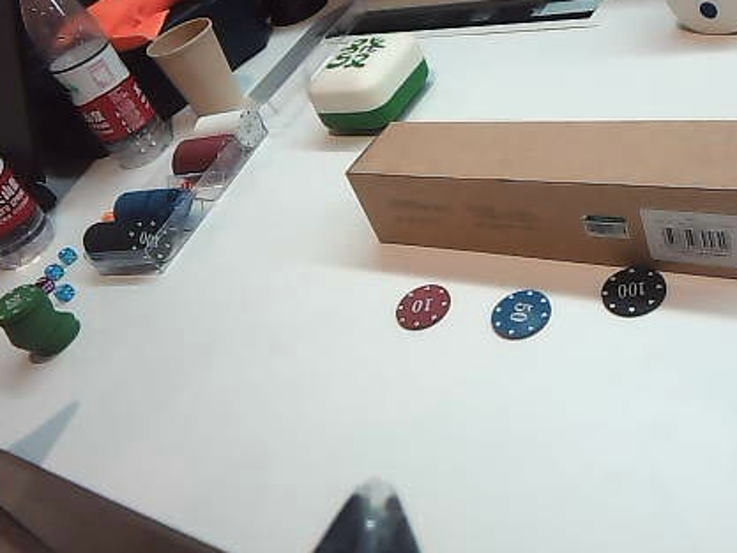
- For someone facing the lens head-on, which arm, left or right, could reach the blue chip at 524,315 without crossing their body?
(A) left
(B) right
- A
- If paper is unrolled rightward across the image from beyond both, which of the black chip at 631,292 or the red chip at 423,306 vanishes under it first?
(A) the red chip
(B) the black chip
- A
